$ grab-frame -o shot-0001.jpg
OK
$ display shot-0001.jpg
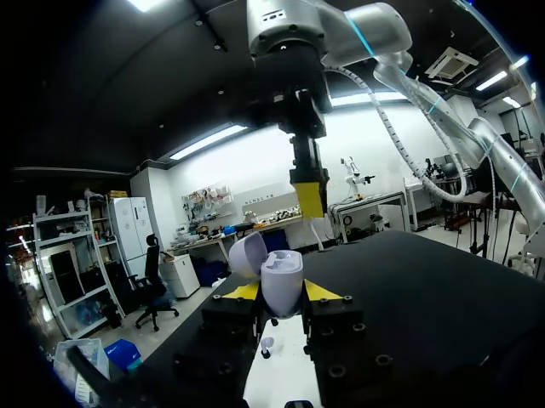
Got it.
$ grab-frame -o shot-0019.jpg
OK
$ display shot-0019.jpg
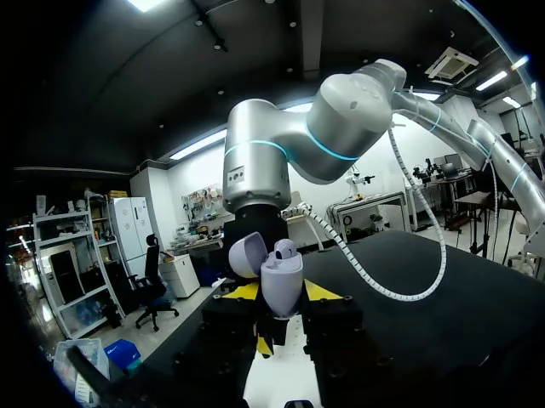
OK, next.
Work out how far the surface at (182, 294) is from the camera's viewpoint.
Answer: 2.18 meters
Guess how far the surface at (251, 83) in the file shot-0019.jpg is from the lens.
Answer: 2.55 meters
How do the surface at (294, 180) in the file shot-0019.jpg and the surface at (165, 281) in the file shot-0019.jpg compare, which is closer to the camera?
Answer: the surface at (165, 281) in the file shot-0019.jpg
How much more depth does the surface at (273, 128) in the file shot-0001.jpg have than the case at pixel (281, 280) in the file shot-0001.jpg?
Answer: 3.03 meters
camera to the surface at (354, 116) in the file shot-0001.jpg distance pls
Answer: 2.85 meters
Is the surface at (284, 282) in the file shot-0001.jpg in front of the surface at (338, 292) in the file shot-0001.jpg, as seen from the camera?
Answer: yes
